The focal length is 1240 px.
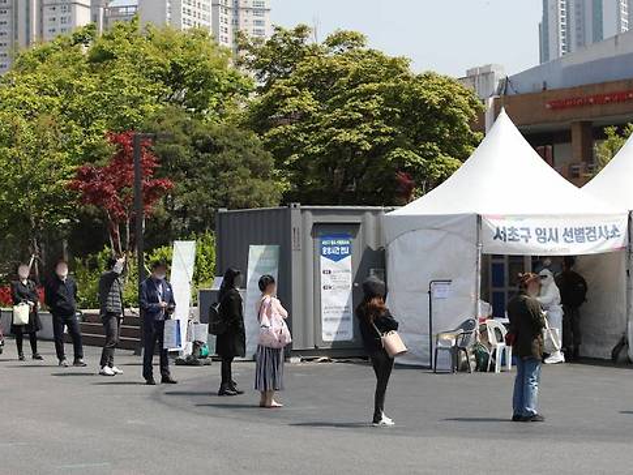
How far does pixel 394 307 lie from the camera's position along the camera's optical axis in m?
22.2

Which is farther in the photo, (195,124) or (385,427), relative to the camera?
(195,124)

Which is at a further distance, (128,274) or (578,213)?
(128,274)

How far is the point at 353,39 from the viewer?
176ft

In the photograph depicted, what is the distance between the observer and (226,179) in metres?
42.0

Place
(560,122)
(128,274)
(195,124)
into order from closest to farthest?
(128,274) < (195,124) < (560,122)

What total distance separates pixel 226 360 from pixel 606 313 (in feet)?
29.6

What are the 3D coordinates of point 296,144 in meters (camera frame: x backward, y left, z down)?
(-48.87, 0.77, -3.68)

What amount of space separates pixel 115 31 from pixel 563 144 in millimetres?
26326

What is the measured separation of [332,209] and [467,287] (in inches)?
120

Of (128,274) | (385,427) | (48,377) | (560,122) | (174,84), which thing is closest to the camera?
(385,427)

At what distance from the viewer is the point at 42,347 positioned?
2781 centimetres

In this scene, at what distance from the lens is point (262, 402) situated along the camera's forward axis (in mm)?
14822

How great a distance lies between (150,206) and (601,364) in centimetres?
2191

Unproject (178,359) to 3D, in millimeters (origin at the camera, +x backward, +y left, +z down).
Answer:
(-21927, 2450, 2161)

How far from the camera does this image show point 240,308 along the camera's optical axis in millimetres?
16131

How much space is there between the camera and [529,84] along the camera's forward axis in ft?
240

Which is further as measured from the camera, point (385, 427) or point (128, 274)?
point (128, 274)

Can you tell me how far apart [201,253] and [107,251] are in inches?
230

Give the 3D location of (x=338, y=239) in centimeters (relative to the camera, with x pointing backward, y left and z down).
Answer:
(-2235, -40, 4)

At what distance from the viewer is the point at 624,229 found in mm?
21325

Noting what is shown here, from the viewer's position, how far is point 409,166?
47.9 meters

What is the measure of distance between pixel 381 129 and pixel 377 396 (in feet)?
116
